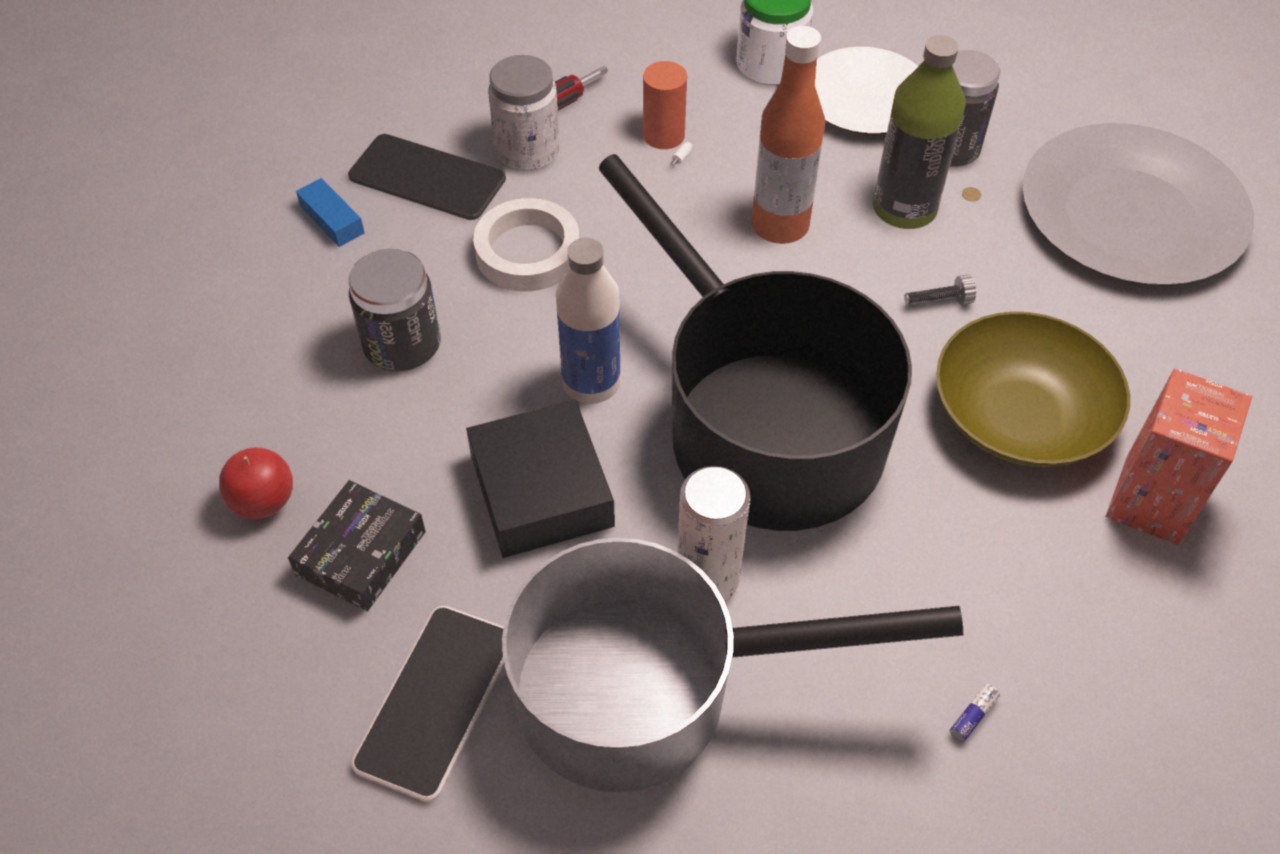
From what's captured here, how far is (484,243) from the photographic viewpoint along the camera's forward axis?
129.9cm

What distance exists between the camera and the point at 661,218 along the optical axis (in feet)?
3.84

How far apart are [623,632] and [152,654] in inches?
15.02

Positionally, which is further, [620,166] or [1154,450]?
[620,166]

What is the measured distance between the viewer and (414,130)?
1.43 m

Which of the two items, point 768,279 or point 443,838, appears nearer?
point 443,838

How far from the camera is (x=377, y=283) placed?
3.838 feet

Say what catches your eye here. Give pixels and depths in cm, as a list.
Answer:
- jar (394, 309): 116.3 cm
- bolt (958, 291): 127.2 cm

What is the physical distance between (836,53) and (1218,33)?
45.7 centimetres

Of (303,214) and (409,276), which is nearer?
(409,276)

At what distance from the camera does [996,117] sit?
144.4 cm

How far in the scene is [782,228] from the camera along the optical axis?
4.312ft

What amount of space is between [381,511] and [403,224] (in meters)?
0.37

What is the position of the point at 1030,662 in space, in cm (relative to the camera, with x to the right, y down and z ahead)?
(31.5, 19.0, 106.3)

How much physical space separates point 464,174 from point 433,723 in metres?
0.61

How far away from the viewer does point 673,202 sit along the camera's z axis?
1366 millimetres

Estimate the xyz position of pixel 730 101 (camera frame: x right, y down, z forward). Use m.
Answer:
(0.100, -0.361, 1.458)

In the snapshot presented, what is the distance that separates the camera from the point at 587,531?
3.697 feet
